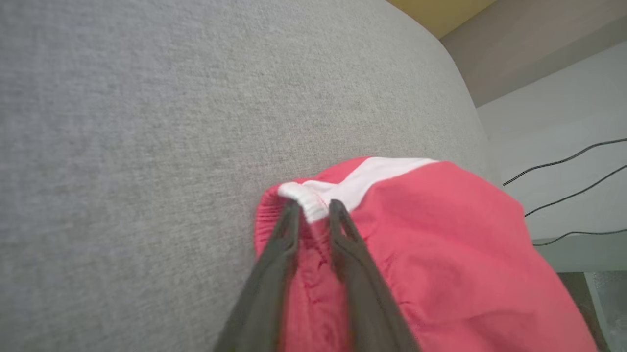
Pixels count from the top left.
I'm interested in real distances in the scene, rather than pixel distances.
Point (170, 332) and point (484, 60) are 0.84m apart.
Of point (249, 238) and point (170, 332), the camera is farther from point (249, 238).
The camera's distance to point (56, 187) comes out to 0.07m.
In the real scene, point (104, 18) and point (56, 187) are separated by 0.07m, point to point.
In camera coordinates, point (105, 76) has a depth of 0.09m.
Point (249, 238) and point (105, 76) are 0.09m apart.
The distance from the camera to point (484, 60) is 0.62m.
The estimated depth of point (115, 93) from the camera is 0.09m.
